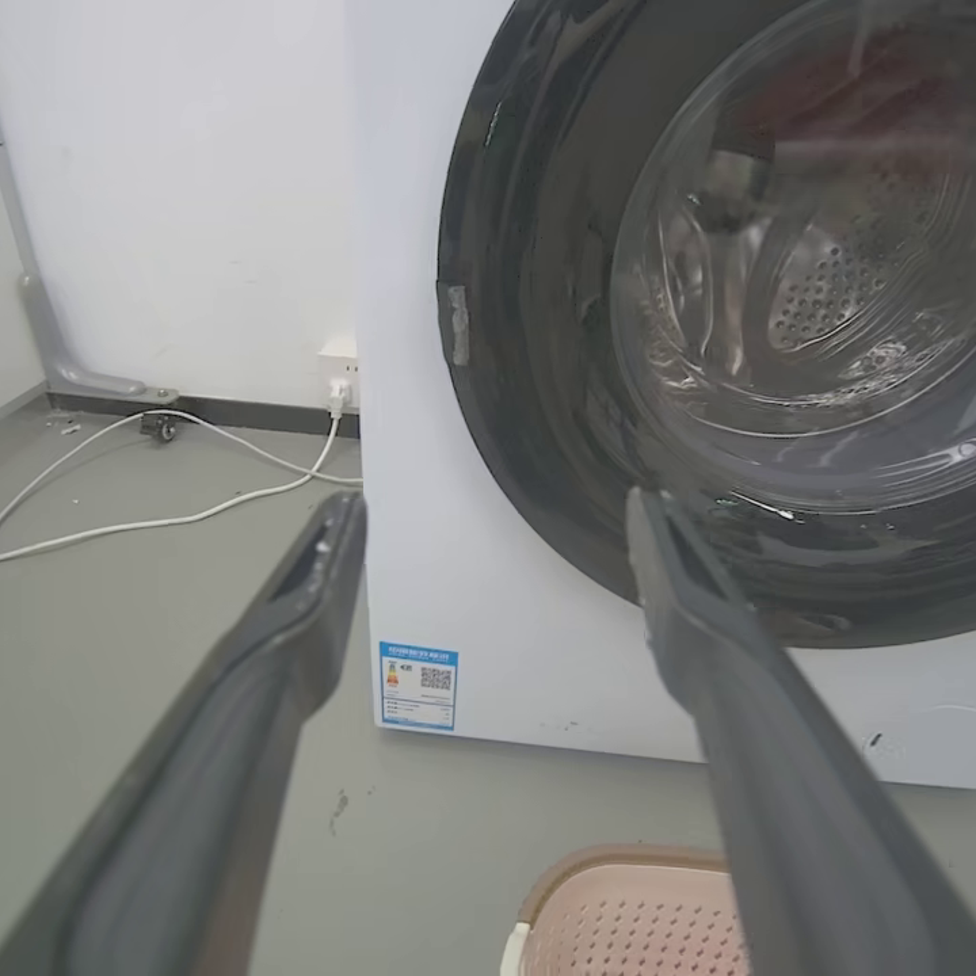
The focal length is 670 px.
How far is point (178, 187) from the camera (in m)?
1.002
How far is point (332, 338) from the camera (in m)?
1.130
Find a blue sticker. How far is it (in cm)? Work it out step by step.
Position in the image: (418, 683)
Edge pixels: (378, 685), (455, 688)
Size in the image = sqrt((455 - 378)^2 + (688 - 685)^2) = 77 px
Physical size ≈ 7.3 cm
Depth = focal length * physical size / size in the image = 670 * 7.3 / 77 = 63.5 cm
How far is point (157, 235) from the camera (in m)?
1.047
